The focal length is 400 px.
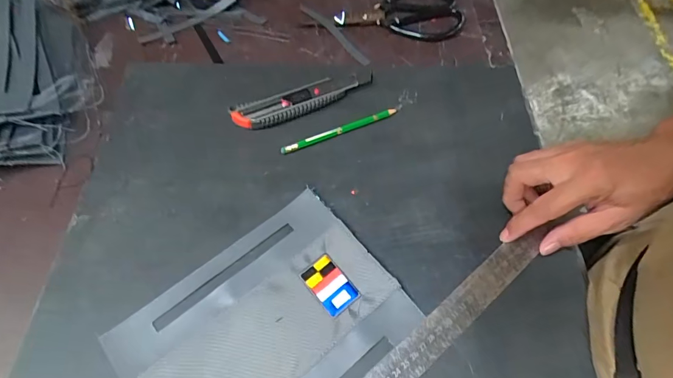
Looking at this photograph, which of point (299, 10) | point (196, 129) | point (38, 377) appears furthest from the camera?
point (299, 10)

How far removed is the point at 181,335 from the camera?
32.8 centimetres

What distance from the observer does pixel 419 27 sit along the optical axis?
21.28 inches

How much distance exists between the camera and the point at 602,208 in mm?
345

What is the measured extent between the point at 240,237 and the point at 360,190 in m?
0.13

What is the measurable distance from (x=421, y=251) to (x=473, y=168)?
0.12 metres

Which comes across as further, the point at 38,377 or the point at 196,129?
the point at 196,129

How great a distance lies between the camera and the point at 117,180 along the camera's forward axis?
1.352ft

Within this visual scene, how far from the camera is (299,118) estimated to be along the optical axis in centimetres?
44.8

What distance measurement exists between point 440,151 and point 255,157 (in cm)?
20.2

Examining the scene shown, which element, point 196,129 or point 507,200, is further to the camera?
point 196,129

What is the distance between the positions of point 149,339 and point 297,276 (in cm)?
13.0

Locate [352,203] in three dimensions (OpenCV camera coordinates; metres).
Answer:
(0.016, 0.014, 0.396)

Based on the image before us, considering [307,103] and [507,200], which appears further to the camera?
[307,103]

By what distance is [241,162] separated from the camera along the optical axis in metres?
0.42

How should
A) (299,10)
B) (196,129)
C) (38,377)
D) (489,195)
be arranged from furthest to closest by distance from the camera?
1. (299,10)
2. (196,129)
3. (489,195)
4. (38,377)

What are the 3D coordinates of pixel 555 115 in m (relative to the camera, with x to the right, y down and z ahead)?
(0.838, -0.283, 1.514)

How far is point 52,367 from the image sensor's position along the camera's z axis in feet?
1.04

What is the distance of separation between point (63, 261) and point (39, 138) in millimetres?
143

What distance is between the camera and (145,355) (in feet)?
1.04

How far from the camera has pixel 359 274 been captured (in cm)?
35.0

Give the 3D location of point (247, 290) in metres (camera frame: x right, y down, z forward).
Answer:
(-0.078, 0.090, 0.348)

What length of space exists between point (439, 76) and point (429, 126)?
0.08 metres
